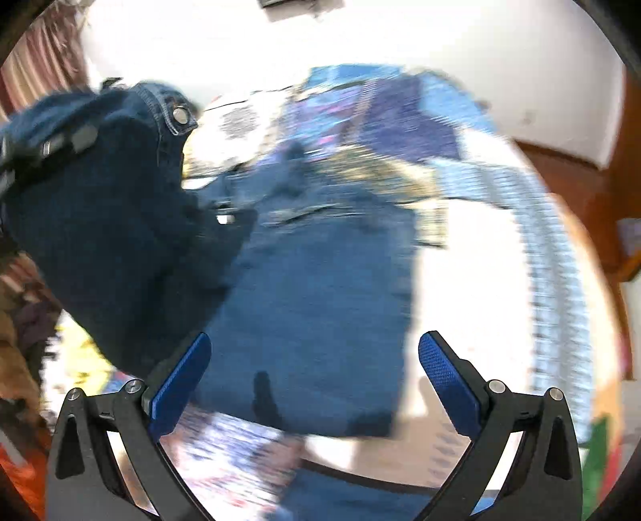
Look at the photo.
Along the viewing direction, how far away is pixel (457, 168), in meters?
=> 0.301 meters
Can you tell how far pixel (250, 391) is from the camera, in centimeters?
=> 16.3 centimeters
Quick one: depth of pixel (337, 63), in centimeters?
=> 53.2 centimeters
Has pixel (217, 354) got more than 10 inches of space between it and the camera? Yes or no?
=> no
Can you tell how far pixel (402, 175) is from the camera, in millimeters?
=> 298 millimeters
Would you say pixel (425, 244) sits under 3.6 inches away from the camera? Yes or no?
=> no
